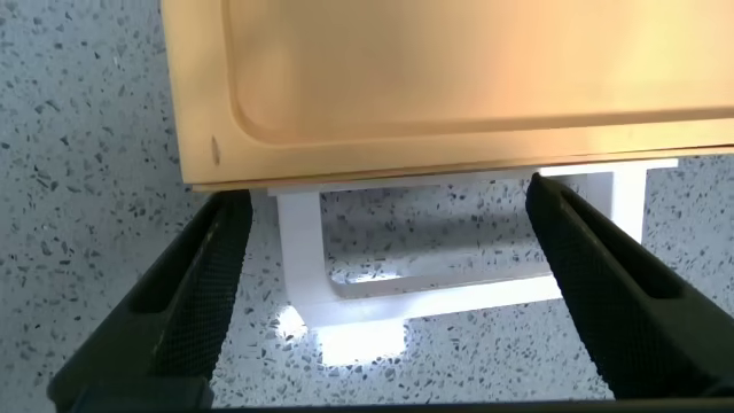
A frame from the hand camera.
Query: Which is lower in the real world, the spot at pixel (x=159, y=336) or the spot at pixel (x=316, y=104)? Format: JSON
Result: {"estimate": "spot at pixel (x=316, y=104)"}
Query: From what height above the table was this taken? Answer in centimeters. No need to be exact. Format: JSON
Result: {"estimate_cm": 17}
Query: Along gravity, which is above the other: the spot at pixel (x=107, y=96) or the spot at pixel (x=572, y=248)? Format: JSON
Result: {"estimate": "spot at pixel (x=572, y=248)"}
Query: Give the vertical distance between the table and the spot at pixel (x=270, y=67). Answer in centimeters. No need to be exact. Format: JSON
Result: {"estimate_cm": 7}
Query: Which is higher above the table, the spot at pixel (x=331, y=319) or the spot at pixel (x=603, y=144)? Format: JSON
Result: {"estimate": "spot at pixel (x=603, y=144)"}
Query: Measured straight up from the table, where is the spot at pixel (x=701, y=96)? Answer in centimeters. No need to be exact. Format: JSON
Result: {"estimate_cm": 7}
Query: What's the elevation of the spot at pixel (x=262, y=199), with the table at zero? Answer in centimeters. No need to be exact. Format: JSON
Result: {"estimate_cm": 0}
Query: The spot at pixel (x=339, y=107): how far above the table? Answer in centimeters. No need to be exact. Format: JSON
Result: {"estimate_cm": 8}
